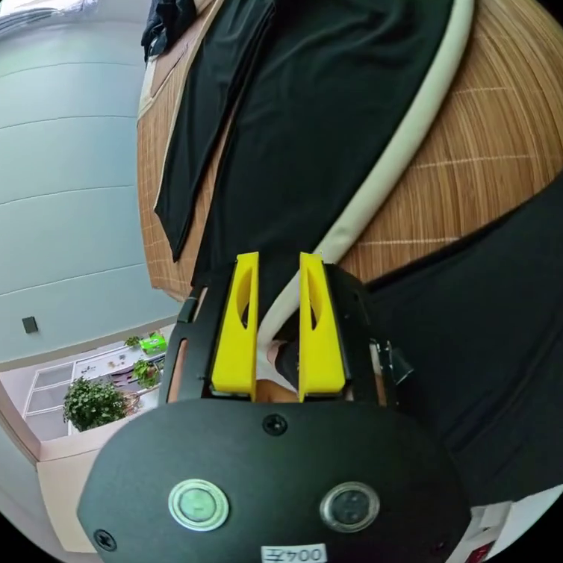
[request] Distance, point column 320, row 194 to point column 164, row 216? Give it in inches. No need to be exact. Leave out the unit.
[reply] 23
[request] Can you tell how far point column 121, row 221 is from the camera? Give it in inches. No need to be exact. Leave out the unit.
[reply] 48
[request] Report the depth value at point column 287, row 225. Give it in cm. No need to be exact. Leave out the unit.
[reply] 29
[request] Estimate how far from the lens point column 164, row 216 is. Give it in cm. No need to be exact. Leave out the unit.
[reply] 62
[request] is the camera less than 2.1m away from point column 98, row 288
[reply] Yes.
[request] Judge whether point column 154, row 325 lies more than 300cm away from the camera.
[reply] No.
